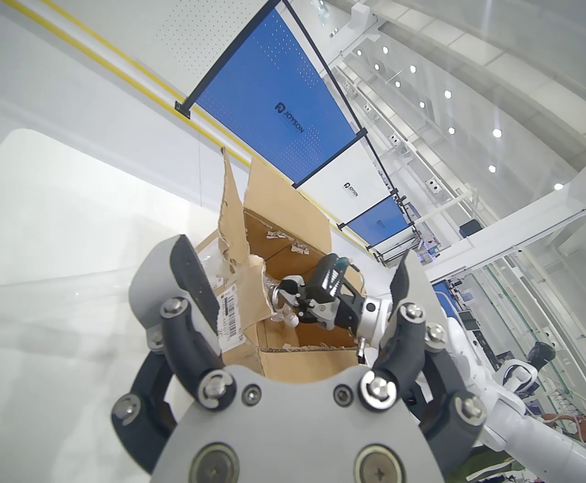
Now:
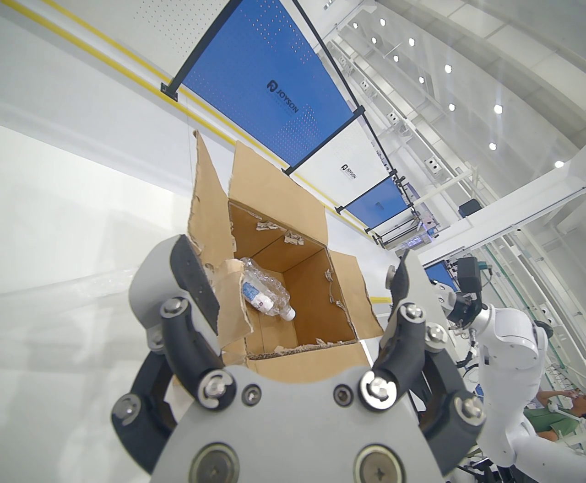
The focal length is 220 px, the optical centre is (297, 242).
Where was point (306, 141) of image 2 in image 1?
[310, 159]
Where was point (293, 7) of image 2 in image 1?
[301, 35]
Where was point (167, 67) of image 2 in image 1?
[182, 87]
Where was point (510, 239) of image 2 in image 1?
[511, 260]
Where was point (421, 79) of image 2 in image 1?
[422, 104]
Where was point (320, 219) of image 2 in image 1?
[325, 231]
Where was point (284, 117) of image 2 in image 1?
[290, 136]
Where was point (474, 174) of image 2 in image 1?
[474, 195]
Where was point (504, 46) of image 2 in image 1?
[503, 73]
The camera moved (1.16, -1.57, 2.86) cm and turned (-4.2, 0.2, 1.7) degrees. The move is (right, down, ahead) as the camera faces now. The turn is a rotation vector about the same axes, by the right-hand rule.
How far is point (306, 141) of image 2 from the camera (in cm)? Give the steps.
Same point in image 1: (310, 159)
Lens distortion: small
With the camera's turn undone = (310, 159) rotated by (4.2, -0.2, -1.7) degrees = (307, 140)
Shift in x = 307 - 306 = 1 px, too small to triangulate
Depth by eye: about 251.1 cm
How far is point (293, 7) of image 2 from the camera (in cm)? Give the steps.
Same point in image 1: (301, 35)
Lens distortion: too large to triangulate
Depth by eye: about 145.1 cm
